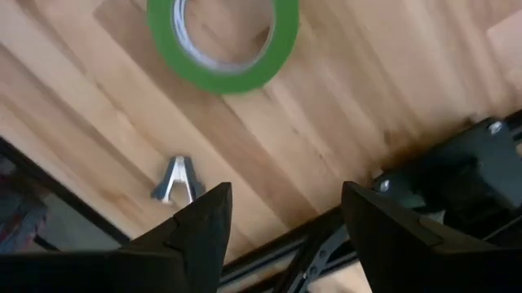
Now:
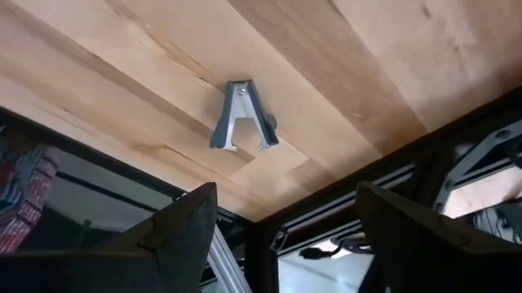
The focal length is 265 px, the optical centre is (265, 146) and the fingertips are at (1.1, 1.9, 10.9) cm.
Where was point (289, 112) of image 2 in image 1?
[214, 182]
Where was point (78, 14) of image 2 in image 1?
[92, 104]
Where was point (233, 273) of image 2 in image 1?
out of view
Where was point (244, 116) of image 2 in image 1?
[179, 179]
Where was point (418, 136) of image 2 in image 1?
[313, 217]
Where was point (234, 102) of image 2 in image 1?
[175, 169]
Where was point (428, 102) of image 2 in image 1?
[312, 190]
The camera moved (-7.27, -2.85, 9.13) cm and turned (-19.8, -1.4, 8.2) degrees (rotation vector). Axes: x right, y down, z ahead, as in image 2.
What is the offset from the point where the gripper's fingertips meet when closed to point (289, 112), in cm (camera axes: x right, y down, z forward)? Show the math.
In image 1: (214, 182)
Lens distortion: small
Corrected for the turn = (214, 182) rotated by (19.8, 1.4, -8.2) degrees = (219, 96)
Shift in x = 219 - 289 = -70 px
Pixels from centre = 219 - 265 = -46 px
Depth = (focal length * move right - pixels from centre * move ahead) / shift = (265 * (-7.27) - (-46) * 9.13) / (-70) = (-1926.55 - (-419.98)) / (-70) = -1506.57 / (-70) = 21.5 cm
Right of the camera = (x - centre x) * depth / focal length = (289 - 265) * 21.5 / 265 = 1.9 cm
Down from the camera = (y - centre y) * depth / focal length = (112 - 146) * 21.5 / 265 = -2.8 cm
From the fingertips = (right, down, depth) - fingertips = (1.9, -2.8, 21.5) - (1.1, 1.9, 10.9) = (0.8, -4.7, 10.6) cm
Between the fingers? no
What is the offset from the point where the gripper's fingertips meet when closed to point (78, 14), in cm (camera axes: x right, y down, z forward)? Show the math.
In image 1: (92, 104)
Lens distortion: small, but the point shifts too little to triangulate reliably
Depth by eye: about 16.1 cm
Right of the camera: about -11.6 cm
Down from the camera: about -8.2 cm
From the fingertips = (right, down, depth) - fingertips = (-11.6, -8.2, 16.1) - (1.1, 1.9, 10.9) = (-12.7, -10.1, 5.2) cm
Between the fingers? no
